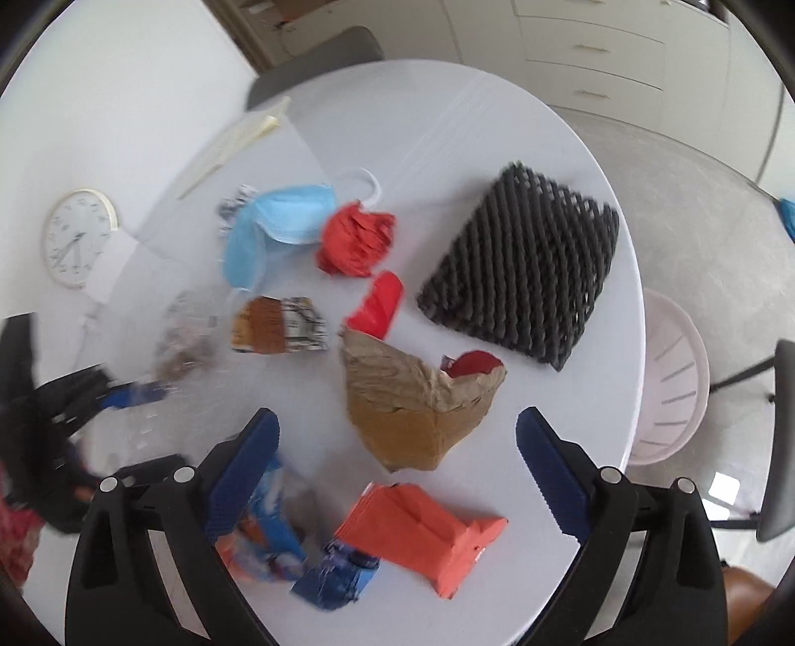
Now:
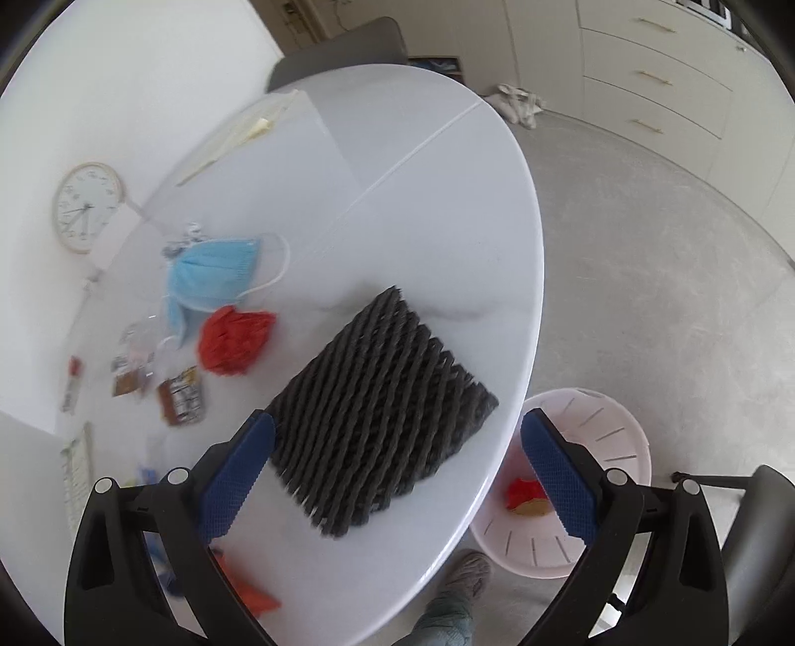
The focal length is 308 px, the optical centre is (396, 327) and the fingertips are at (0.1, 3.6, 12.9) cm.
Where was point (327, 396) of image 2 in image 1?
[501, 240]
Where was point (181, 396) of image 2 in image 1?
[298, 317]
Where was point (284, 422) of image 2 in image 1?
[465, 276]
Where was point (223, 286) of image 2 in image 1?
[310, 218]
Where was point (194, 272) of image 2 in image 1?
[272, 209]
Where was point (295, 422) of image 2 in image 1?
[477, 270]
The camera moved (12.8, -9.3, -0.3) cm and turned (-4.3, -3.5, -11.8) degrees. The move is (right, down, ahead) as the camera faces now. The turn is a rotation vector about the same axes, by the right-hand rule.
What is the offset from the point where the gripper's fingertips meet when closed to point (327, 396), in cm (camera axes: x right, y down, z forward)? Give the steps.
Same point in image 1: (501, 240)
Lens distortion: small
With the camera's turn undone = (501, 240) rotated by (4.3, 3.5, 11.8) degrees = (544, 239)
Disparity in x = 544 − 327 = 217 px
Pixels from centre = 544 − 396 = 148 px
Depth = (focal length × move right − pixels from centre × move ahead) ÷ disparity = (308 × 12.8 − 148 × (-0.3)) ÷ 217 = (3942.4 − (-44.4)) ÷ 217 = 3986.8 ÷ 217 = 18.4 cm
Right of the camera ≈ -4.3 cm
Down from the camera ≈ 4.2 cm
From the fingertips = (right, down, depth) − fingertips = (-4.3, 4.2, 18.4) − (0.1, 3.6, 12.9) = (-4.4, 0.6, 5.5) cm
Between the fingers? no
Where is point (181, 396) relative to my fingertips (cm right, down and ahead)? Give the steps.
Same point in image 1: (298, 317)
Lens distortion: too large to triangulate
Depth by eye ≈ 22.5 cm
Right of the camera ≈ -19.6 cm
Down from the camera ≈ 6.3 cm
From the fingertips = (right, down, depth) − fingertips = (-19.6, 6.3, 22.5) − (0.1, 3.6, 12.9) = (-19.7, 2.7, 9.6) cm
Between the fingers? no
